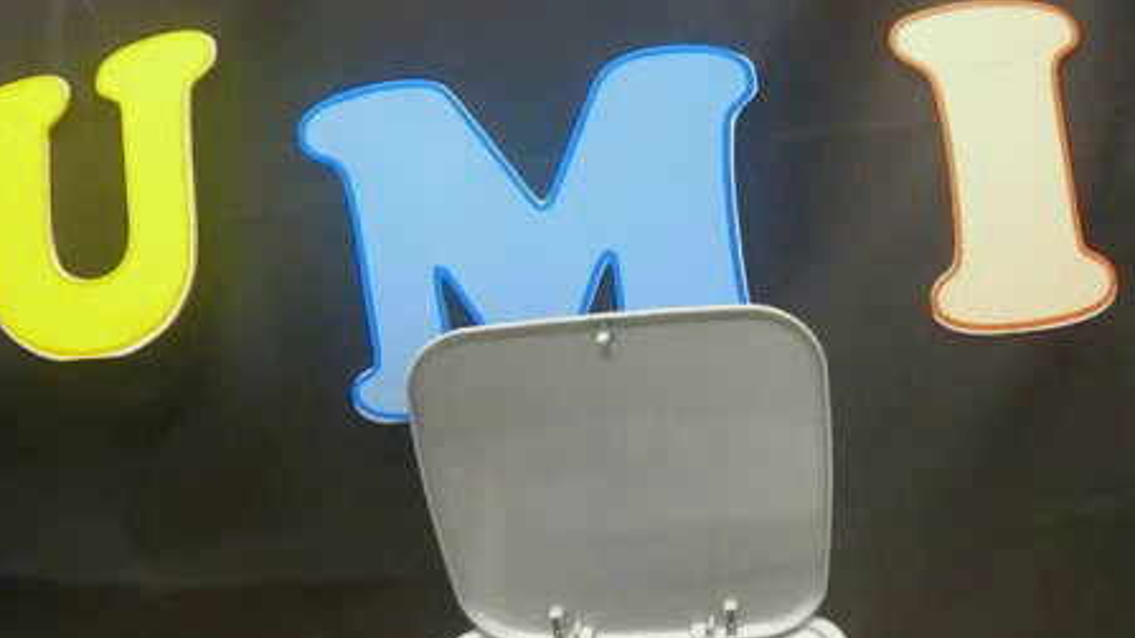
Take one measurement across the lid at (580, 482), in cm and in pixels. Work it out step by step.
Real size: about 18.9 cm
Edge pixels: (424, 492), (827, 468)
Apparent size = sqrt((827 - 424)^2 + (492 - 468)^2) = 404 px
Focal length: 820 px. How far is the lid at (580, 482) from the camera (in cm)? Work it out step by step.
Distance = focal length * real size / apparent size = 820 * 18.9 / 404 = 38.4 cm
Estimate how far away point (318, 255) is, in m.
0.58
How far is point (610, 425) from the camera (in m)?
0.36
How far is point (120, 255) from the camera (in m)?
0.56
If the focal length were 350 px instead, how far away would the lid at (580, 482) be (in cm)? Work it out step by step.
Distance = focal length * real size / apparent size = 350 * 18.9 / 404 = 16.4 cm
